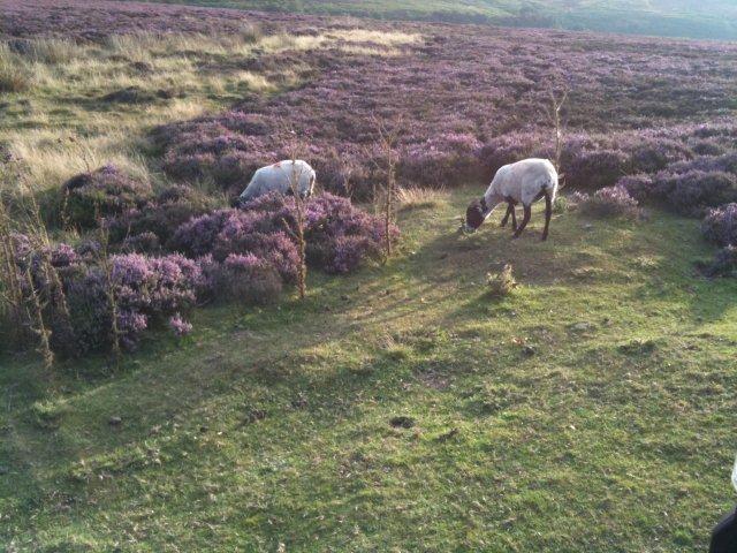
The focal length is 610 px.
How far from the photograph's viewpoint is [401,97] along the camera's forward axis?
23078 millimetres

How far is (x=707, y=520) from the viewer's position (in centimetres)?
467

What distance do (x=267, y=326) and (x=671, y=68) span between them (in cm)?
2954

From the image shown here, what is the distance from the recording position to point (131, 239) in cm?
1033

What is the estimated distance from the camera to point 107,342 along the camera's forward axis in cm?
745

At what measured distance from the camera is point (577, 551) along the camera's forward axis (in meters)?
4.47

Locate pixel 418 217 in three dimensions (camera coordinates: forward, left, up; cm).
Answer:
(1212, -99, 117)

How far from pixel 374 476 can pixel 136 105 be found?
61.8 ft

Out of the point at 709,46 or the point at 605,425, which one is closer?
the point at 605,425

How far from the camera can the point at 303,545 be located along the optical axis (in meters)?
4.68

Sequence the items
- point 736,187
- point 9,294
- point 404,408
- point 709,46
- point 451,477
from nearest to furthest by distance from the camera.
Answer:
point 451,477 → point 404,408 → point 9,294 → point 736,187 → point 709,46

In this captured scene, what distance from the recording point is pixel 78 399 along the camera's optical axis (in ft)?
21.4

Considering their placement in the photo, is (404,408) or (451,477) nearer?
(451,477)

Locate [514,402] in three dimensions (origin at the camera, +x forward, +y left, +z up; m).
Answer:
(6.28, -1.50, -1.29)

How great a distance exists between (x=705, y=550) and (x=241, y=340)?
5306 millimetres

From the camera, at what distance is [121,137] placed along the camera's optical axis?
17156 mm

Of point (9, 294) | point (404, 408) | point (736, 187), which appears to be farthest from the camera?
point (736, 187)

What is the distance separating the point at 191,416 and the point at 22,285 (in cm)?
344

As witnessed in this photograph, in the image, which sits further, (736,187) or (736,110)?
(736,110)

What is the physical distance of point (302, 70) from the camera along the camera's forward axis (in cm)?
2738

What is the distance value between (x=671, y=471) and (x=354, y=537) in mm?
2739

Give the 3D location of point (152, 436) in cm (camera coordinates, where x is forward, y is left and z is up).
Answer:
(600, 212, -156)

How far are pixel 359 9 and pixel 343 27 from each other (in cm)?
3278
